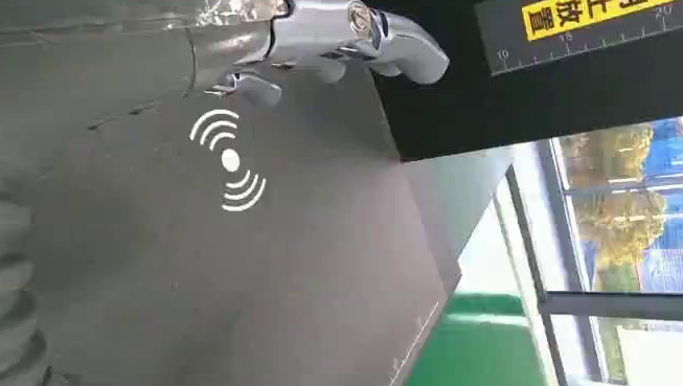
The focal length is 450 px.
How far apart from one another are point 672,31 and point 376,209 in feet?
0.737

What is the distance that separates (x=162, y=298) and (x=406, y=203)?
0.249 meters

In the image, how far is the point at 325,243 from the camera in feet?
1.012

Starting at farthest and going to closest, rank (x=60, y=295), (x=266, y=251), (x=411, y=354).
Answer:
(x=411, y=354), (x=266, y=251), (x=60, y=295)

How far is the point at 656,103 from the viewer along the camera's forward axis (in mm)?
285

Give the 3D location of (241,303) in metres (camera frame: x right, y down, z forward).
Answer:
(-0.055, 0.061, 0.244)

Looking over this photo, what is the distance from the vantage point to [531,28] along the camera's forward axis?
0.992ft

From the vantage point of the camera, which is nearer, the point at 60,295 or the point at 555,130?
the point at 60,295

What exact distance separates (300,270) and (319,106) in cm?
11.7

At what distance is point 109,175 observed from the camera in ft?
0.638

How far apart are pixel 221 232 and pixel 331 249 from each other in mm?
95

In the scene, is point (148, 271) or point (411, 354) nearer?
point (148, 271)

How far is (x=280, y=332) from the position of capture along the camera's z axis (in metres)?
0.266

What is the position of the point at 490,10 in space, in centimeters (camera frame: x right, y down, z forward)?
(10.3, -12.7, 31.1)

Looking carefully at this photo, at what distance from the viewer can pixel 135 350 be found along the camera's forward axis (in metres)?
0.194

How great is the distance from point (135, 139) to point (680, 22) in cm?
31.0

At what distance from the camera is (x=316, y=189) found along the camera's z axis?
30.8 cm

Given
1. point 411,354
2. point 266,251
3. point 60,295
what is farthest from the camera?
point 411,354

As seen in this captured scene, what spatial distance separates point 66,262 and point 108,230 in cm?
2.1

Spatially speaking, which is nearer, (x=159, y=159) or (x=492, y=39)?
(x=159, y=159)

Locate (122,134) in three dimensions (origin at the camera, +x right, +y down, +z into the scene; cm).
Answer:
(-10.0, -2.7, 20.2)

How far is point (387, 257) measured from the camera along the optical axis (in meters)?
0.370

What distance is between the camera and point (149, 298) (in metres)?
0.202
